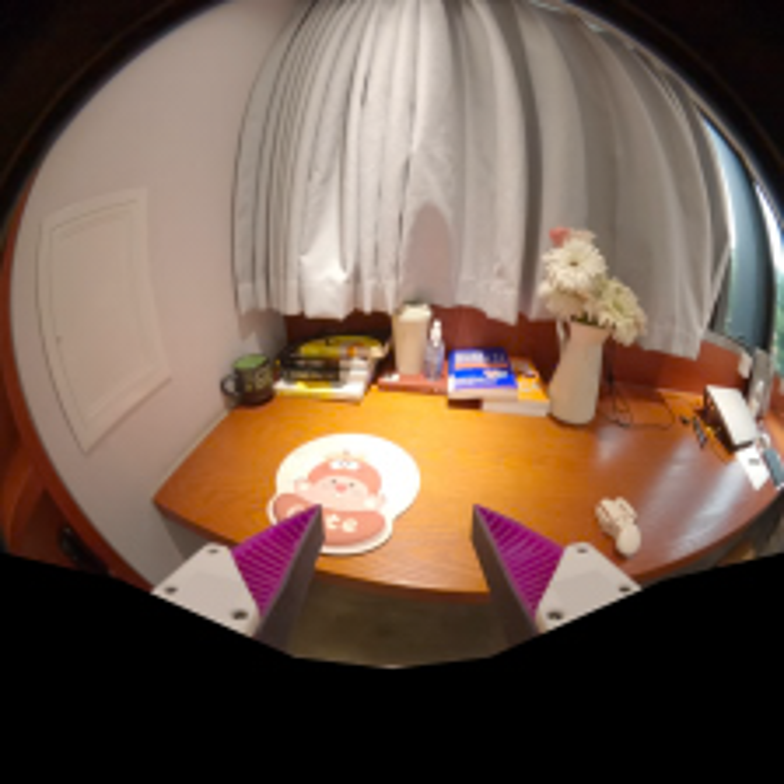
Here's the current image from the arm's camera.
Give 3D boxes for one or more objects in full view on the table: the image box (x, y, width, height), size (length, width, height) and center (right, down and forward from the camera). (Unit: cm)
- pink cartoon mouse pad: [266, 434, 154, 119]; [22.5, 21.7, 1.7]; [-7.9, 13.6, 45.4] cm

